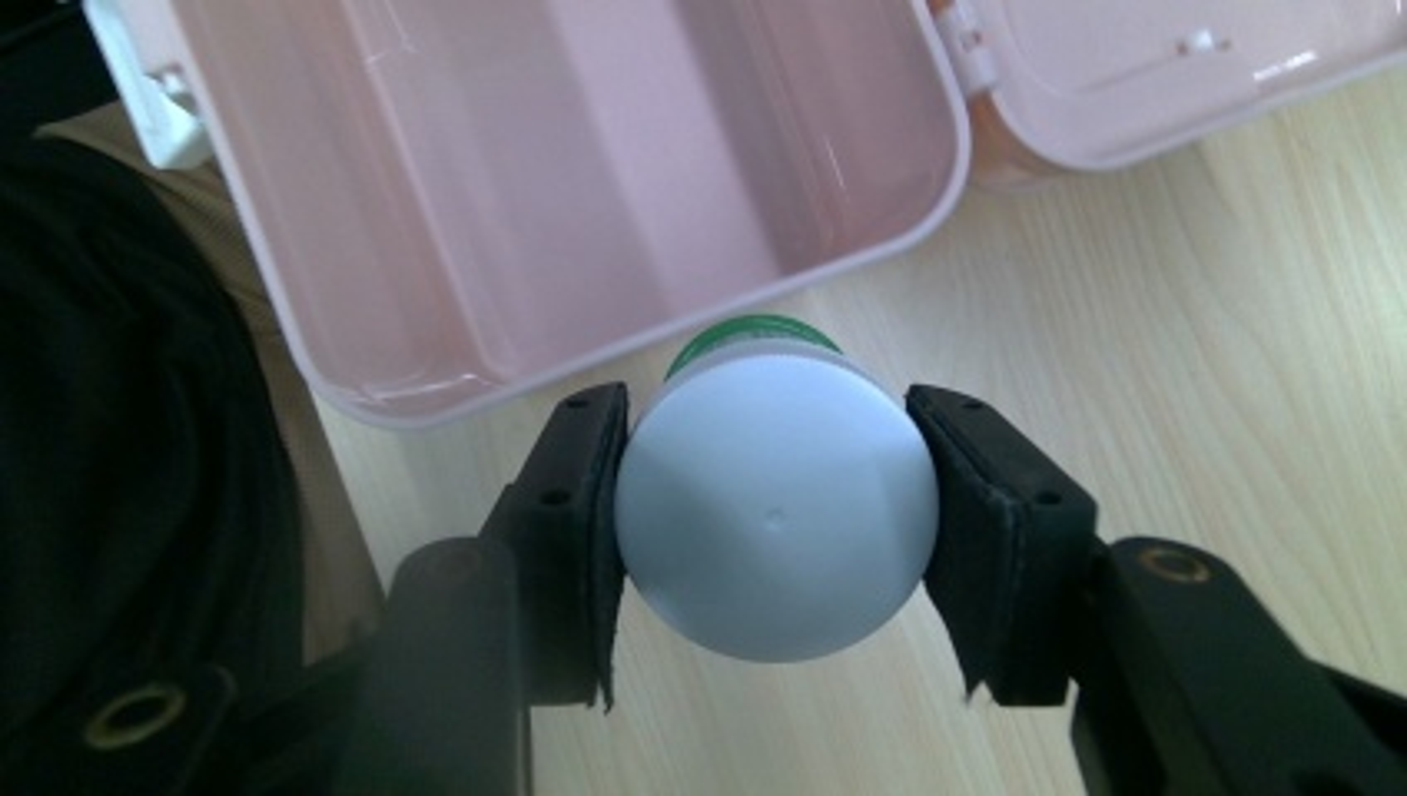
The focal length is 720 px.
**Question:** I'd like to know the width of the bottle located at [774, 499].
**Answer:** About 1.5 inches

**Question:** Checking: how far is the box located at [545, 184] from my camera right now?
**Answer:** About 11.1 inches

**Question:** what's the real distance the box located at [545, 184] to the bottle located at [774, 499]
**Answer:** About 9.1 inches

